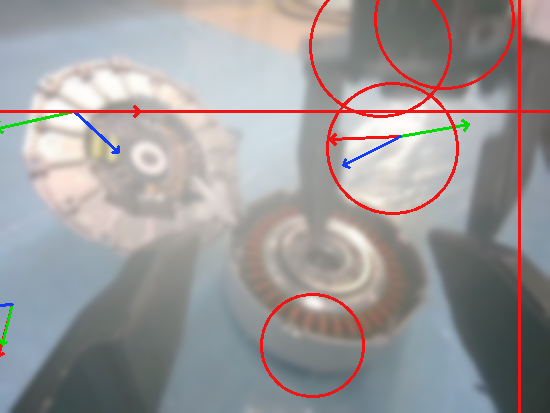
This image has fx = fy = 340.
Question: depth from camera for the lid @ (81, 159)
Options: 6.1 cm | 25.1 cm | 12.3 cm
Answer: 12.3 cm

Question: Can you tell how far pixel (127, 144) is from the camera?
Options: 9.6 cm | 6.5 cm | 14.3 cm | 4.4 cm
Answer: 14.3 cm

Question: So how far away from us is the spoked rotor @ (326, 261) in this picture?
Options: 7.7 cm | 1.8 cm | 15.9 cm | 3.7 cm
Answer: 15.9 cm

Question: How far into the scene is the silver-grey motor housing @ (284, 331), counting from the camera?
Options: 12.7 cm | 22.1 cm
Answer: 12.7 cm

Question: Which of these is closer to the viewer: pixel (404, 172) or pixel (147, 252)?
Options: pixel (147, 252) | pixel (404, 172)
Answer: pixel (147, 252)

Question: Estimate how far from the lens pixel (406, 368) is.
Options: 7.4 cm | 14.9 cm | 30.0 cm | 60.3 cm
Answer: 14.9 cm

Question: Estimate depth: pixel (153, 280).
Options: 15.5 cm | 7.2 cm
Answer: 7.2 cm

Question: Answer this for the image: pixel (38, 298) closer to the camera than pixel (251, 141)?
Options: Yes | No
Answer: Yes

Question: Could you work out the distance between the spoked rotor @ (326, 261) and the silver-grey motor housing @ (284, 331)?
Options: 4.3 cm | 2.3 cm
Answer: 4.3 cm

